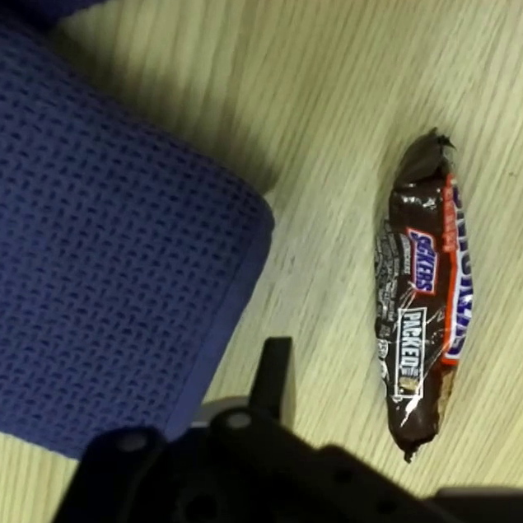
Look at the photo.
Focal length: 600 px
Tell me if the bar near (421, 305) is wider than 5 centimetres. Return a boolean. False
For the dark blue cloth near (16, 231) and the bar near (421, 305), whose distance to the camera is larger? It would be the bar.
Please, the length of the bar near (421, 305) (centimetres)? Probably 11.8 centimetres.
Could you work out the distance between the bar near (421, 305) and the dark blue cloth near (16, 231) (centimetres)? Roughly 13.2 centimetres.
